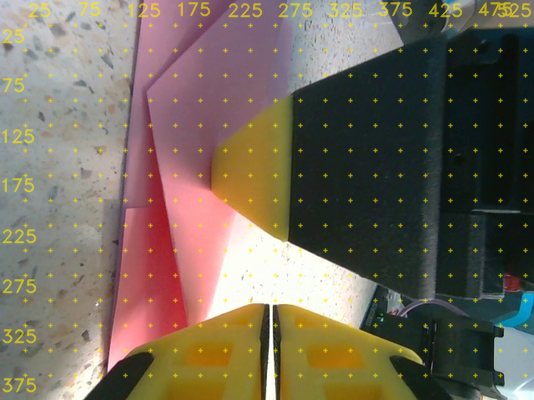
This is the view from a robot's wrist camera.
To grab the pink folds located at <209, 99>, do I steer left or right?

Left!

